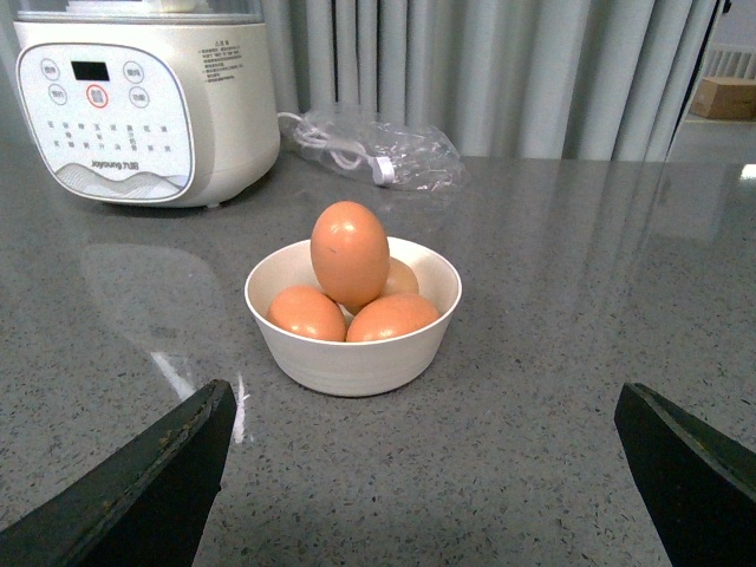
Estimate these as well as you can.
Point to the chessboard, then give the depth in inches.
Not in this picture

